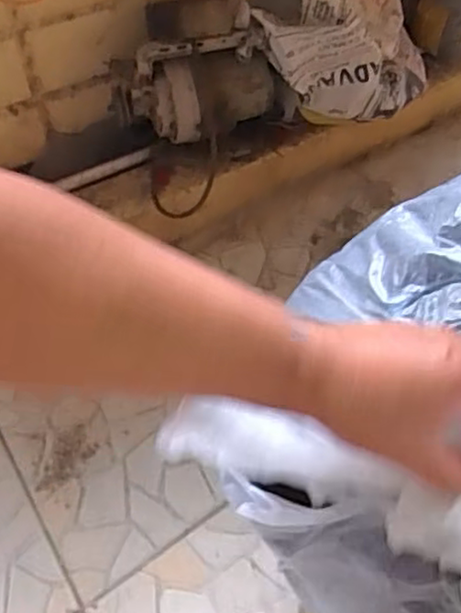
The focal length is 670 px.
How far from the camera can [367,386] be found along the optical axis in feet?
0.98

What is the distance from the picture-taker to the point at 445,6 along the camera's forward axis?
4.163 ft

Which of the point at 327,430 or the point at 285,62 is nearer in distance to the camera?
the point at 327,430

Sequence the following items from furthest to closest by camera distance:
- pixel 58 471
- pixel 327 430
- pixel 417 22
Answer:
pixel 417 22, pixel 58 471, pixel 327 430

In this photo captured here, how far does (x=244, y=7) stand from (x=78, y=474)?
0.81 meters

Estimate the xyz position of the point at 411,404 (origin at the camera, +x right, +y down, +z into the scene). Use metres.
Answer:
(0.079, 0.042, 0.300)

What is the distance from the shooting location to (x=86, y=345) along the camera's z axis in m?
0.28

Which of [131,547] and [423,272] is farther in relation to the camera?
[131,547]

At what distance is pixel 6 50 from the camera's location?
1060 mm

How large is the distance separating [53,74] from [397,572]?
99.0 cm

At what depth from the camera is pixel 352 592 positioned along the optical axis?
0.46 meters

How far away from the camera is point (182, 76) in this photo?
3.581 ft

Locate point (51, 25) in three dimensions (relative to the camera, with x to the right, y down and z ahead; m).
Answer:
(-0.293, -0.460, 1.055)

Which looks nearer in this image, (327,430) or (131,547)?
(327,430)

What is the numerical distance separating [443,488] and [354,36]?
913mm

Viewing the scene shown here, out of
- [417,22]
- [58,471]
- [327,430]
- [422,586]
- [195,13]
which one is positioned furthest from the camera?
[417,22]

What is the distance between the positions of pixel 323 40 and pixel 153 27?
28.2cm

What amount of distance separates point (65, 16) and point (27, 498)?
0.78 metres

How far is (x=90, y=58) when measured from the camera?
114.1 centimetres

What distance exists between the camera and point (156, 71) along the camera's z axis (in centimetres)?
107.6

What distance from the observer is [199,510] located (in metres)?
1.11

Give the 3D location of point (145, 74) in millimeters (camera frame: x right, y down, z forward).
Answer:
(-141, -384, 1072)

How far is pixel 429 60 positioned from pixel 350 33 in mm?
405
